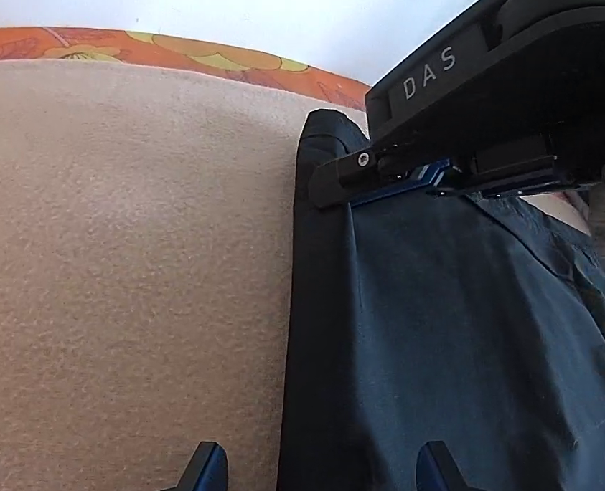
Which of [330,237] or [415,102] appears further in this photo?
[330,237]

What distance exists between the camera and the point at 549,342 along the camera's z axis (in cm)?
19.9

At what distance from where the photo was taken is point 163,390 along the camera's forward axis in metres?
0.13

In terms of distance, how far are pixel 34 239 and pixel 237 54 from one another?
0.26 m

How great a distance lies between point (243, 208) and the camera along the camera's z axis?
20.6cm

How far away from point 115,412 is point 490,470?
0.13m

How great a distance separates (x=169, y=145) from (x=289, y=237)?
84 mm

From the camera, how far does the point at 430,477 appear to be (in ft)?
0.31

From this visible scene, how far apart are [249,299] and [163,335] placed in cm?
3.8

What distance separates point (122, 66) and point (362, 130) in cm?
17.6

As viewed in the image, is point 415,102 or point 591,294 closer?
point 415,102

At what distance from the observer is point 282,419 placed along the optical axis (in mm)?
131

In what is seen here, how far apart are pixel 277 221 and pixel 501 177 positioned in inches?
4.05

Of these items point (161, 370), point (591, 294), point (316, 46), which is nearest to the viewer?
point (161, 370)

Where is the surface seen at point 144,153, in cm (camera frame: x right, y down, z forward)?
(-7.9, -4.9, 21.3)

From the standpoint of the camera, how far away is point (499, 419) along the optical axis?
0.16 metres

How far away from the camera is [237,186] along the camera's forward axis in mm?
217

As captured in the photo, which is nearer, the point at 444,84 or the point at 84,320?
the point at 444,84

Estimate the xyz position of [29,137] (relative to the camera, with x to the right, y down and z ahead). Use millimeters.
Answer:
(-140, -63, 195)

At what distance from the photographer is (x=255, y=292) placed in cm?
17.3

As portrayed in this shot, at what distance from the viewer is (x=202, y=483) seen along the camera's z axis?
3.59 inches

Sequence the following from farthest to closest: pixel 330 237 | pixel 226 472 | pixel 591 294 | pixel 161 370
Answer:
pixel 591 294, pixel 330 237, pixel 161 370, pixel 226 472

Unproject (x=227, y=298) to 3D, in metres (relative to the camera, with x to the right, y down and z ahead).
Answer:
(-0.028, 0.020, 0.166)
